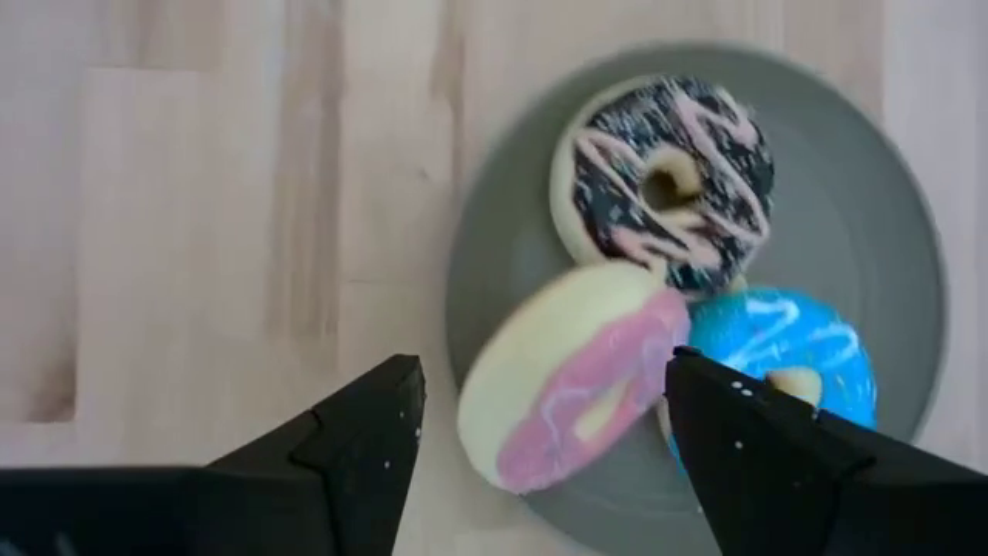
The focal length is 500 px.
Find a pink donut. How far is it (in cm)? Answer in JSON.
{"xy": [571, 393], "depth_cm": 14.0}
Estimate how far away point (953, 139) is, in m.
0.223
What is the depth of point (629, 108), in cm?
16.8
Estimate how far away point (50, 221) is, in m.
0.182
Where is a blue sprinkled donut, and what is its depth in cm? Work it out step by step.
Position in the image: (780, 371)
Endpoints: (703, 302), (872, 378)
Size in pixels = √((872 − 703)² + (378 − 302)²) = 185 px
Actual size ≈ 6.7 cm
Distance from the camera = focal length × actual size / size in pixels = 500 × 6.7 / 185 = 18.1 cm
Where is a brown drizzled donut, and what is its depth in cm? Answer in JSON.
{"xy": [664, 176], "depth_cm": 17.4}
